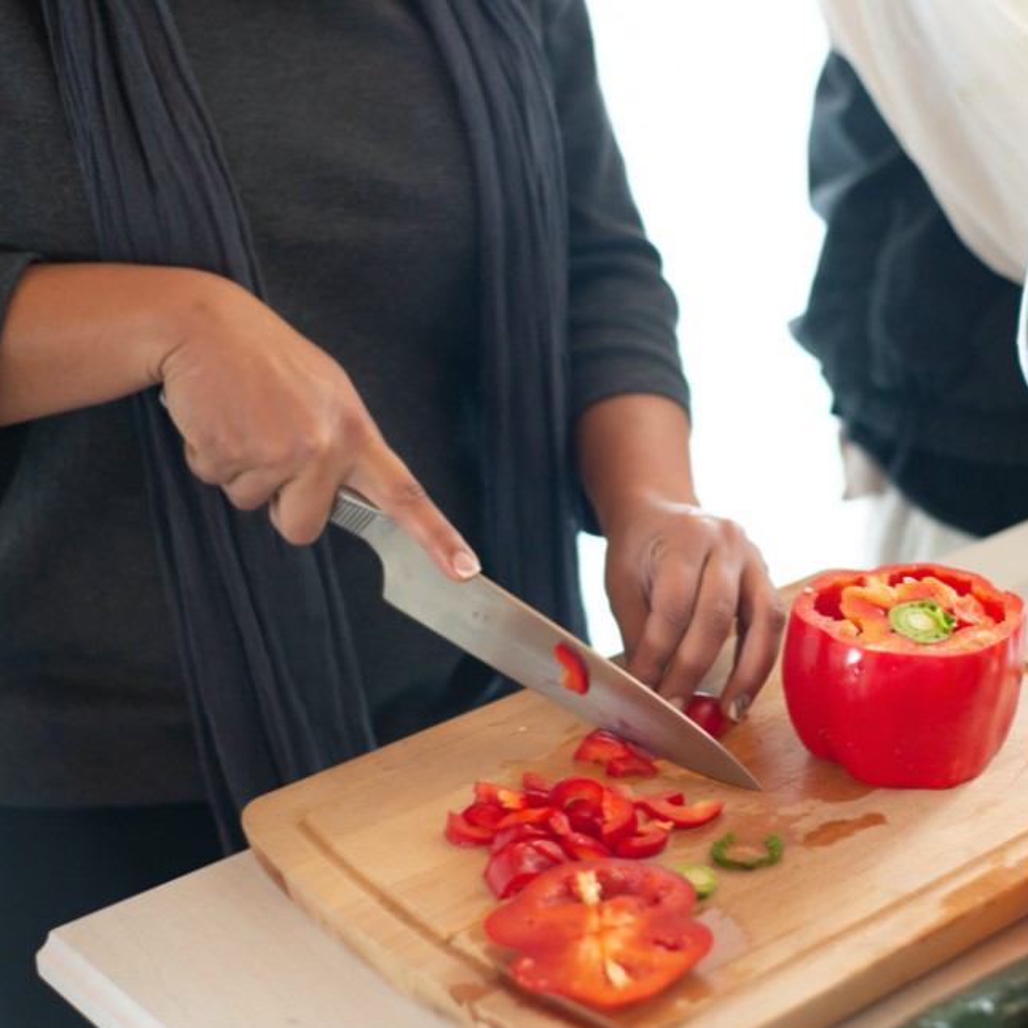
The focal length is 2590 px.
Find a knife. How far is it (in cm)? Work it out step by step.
Pixel: (533, 647)
Endpoints: (330, 517), (756, 788)
Size in the image = sqrt((756 - 330)^2 + (788 - 517)^2) = 505 px
Real size: about 20.9 cm
Distance = focal length * real size / size in the image = 2590 * 20.9 / 505 = 107.2 cm
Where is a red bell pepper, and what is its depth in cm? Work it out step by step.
Pixel: (904, 673)
Endpoints: (783, 670), (1022, 676)
Size in the image = sqrt((1022 - 783)^2 + (676 - 670)^2) = 239 px
Real size: about 9.6 cm
Distance = focal length * real size / size in the image = 2590 * 9.6 / 239 = 104.0 cm
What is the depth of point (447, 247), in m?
1.22
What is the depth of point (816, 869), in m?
0.99
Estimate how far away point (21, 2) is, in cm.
110.3
